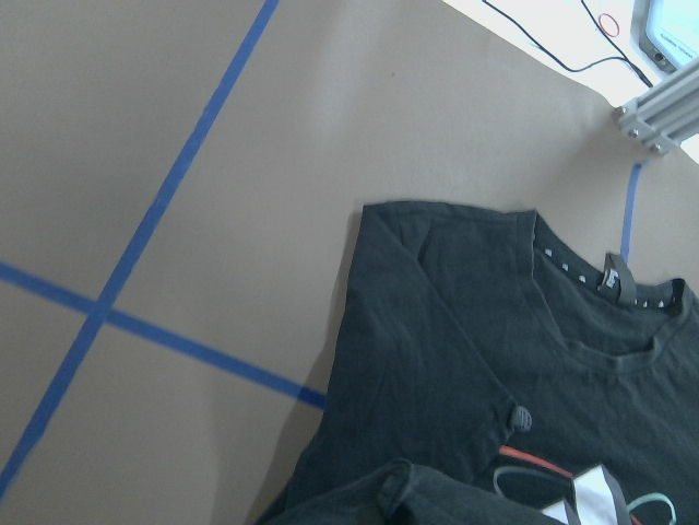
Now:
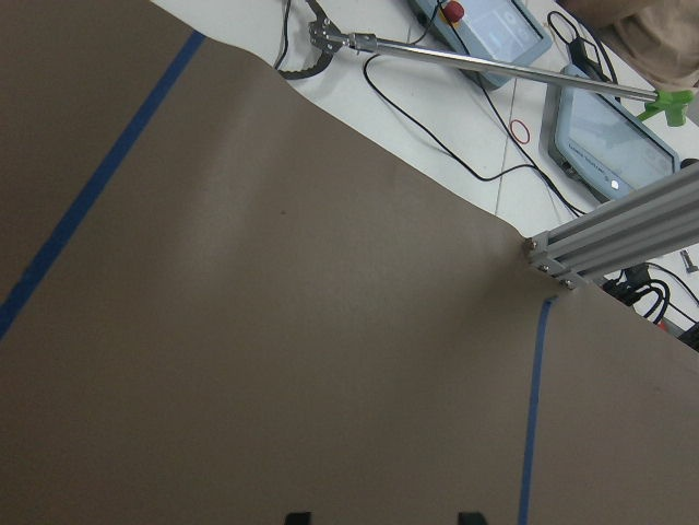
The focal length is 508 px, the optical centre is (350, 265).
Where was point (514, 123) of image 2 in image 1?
[603, 16]
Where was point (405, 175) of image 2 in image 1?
[498, 47]
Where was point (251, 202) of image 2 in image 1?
[366, 66]
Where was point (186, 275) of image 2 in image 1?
[319, 120]
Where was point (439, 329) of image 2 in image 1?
[533, 180]
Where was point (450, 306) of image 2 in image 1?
[542, 162]
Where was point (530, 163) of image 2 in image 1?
[619, 55]
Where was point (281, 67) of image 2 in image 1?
out of view
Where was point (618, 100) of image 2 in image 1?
out of view
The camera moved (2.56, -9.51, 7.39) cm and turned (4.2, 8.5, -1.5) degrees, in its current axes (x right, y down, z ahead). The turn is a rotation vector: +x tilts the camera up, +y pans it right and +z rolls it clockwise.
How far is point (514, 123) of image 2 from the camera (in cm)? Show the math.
Same point in image 1: (603, 16)
Lens distortion: small
Without the rotation = (603, 16) rotated by (-4.2, -8.5, 1.5) degrees = (514, 79)
Disparity in y = 79 − 123 = -44 px
Pixels from centre = 79 − 265 = -186 px
Depth = (focal length × move down − pixels from centre × move ahead) / disparity = (508 × (-9.51) − (-186) × 7.39) / (-44) = (-4831.08 − (-1374.54)) / (-44) = -3456.54 / (-44) = 78.6 cm
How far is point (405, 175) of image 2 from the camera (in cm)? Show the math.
Same point in image 1: (498, 47)
Lens distortion: small
Without the rotation = (498, 47) rotated by (-4.2, -8.5, 1.5) degrees = (421, 99)
Disparity in y = 99 − 175 = -76 px
Pixels from centre = 99 − 265 = -166 px
Depth = (focal length × move down − pixels from centre × move ahead) / disparity = (508 × (-9.51) − (-166) × 7.39) / (-76) = (-4831.08 − (-1226.74)) / (-76) = -3604.34 / (-76) = 47.4 cm
